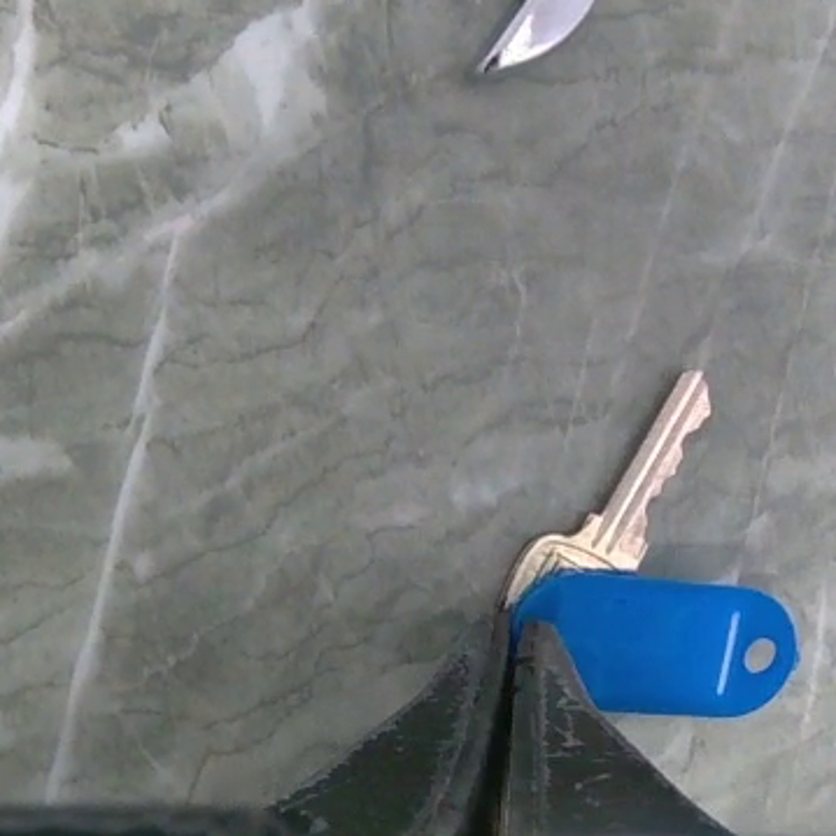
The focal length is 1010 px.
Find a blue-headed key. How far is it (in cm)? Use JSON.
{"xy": [681, 646], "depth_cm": 14.8}
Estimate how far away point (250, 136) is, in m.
0.124
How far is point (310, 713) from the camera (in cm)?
14.2
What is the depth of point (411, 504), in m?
0.143
